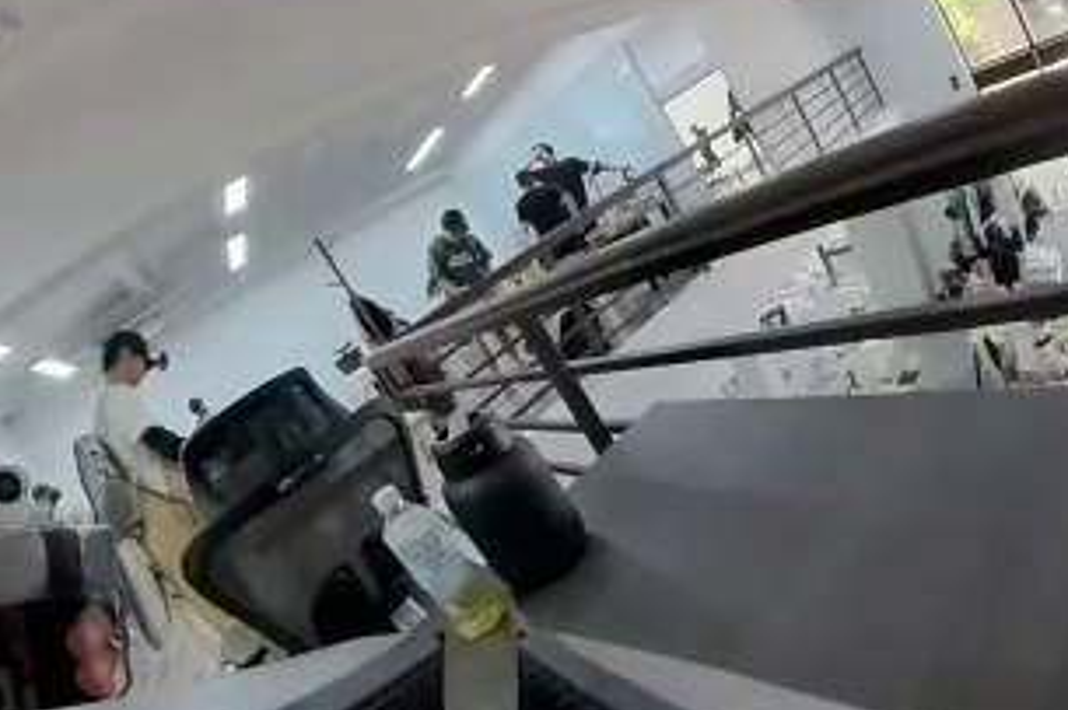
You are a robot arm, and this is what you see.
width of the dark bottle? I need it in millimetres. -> The dark bottle: about 118 millimetres.
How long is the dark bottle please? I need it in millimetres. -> My estimate is 213 millimetres.
